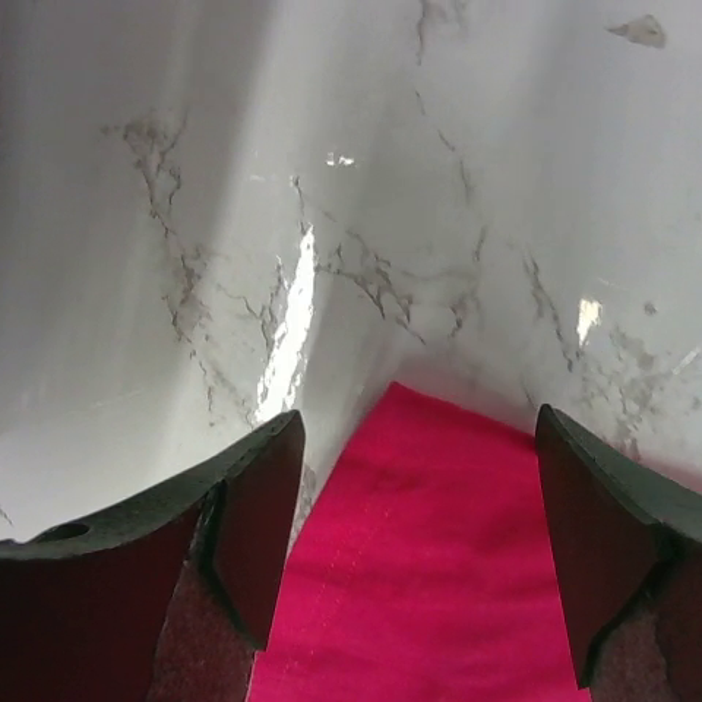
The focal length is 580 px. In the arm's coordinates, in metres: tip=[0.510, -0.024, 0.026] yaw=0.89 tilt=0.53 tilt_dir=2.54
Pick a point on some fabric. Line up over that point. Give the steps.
Fabric: at (420, 595)
Spot straight below the gripper: (418, 411)
Error right in the picture ≈ 0.000 m
Error up in the picture ≈ -0.067 m
Picture right, in the arm's axes = (cos(yaw), sin(yaw)) = (cos(0.89), sin(0.89)) = (0.629, 0.777)
Picture up, in the arm's axes = (-sin(yaw), cos(yaw)) = (-0.777, 0.629)
Move = error right × picture right + error up × picture up = 0.000 × (0.629, 0.777) + (-0.067) × (-0.777, 0.629) = (0.052, -0.042) m
Target = tip + move = (0.510, -0.024) + (0.052, -0.042) = (0.562, -0.066) m
Length of the move = √(0.052² + (-0.042)²) = 0.067 m
Lined up already (within 0.02 m)? 0.067 ≥ 0.02, so no
